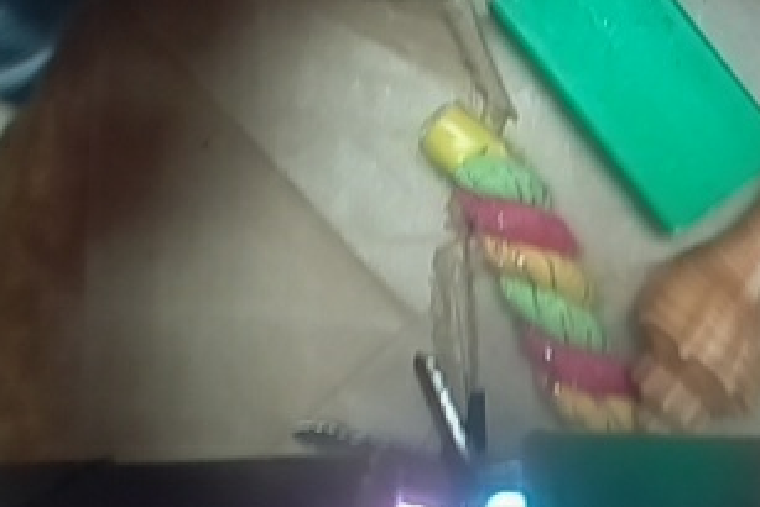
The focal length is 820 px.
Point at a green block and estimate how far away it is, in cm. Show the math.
Pixel: (605, 33)
Endpoints: (577, 120), (696, 28)
Apparent span = √((696 - 577)² + (120 - 28)²) = 150 px
True span ≈ 3.0 cm
Depth = focal length · true span / apparent span = 820 · 3.0 / 150 = 16.4 cm
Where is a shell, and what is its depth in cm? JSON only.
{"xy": [704, 367], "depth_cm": 15.7}
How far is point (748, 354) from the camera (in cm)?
15.9
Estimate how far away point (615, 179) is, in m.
0.169
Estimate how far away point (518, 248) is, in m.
0.172
